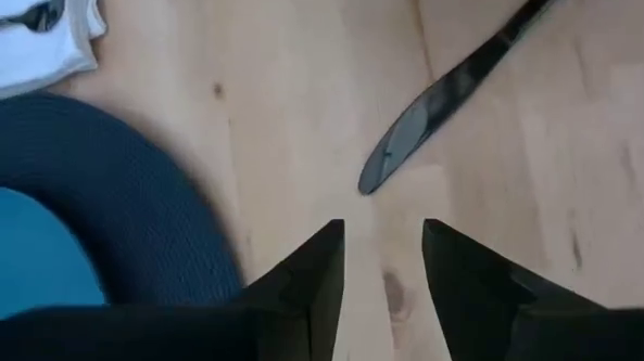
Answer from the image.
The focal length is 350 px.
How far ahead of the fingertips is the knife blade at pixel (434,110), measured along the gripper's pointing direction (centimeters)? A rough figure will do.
10
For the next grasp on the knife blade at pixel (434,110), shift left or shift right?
right
